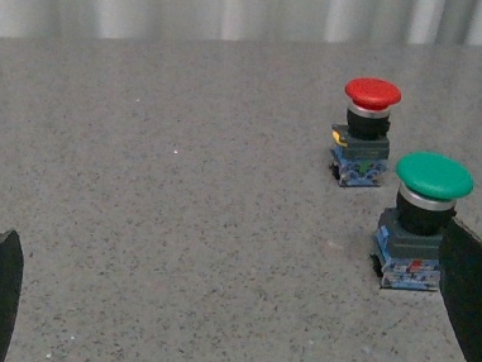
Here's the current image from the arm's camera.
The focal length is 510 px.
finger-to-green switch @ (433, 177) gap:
20.6 centimeters
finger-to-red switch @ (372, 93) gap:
28.6 centimeters
